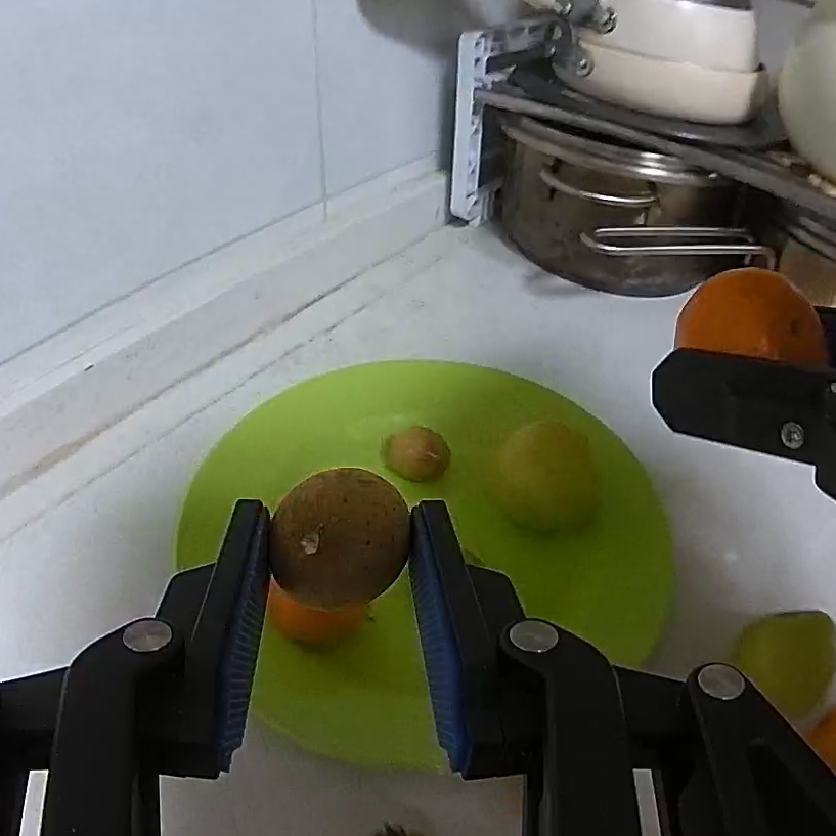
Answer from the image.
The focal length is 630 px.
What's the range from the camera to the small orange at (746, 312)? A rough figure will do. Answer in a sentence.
I'd estimate 11 cm.

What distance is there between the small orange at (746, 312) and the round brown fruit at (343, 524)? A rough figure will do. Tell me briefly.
Around 9 cm, point to point.

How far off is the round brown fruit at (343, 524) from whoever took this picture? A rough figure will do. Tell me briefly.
Around 11 cm.

